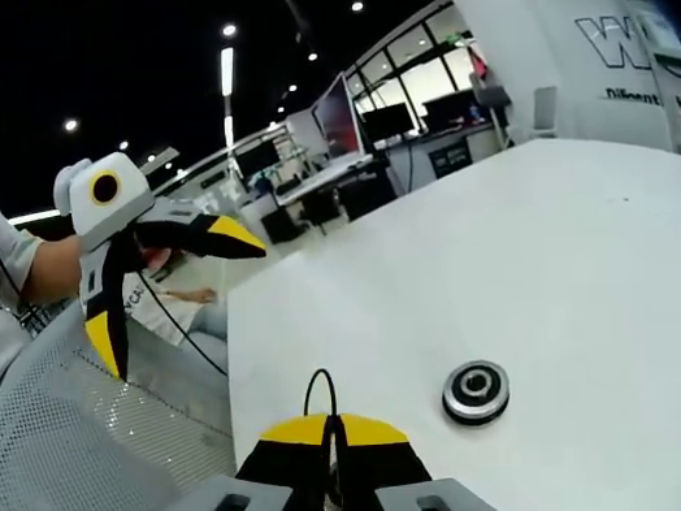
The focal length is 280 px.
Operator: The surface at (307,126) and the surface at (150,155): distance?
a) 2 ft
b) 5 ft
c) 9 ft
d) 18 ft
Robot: c
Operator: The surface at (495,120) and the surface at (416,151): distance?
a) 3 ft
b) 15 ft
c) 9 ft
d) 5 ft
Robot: a
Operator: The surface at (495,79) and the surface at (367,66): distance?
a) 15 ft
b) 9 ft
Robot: b
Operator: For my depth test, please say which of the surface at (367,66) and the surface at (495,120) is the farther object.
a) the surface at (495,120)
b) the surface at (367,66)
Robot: b
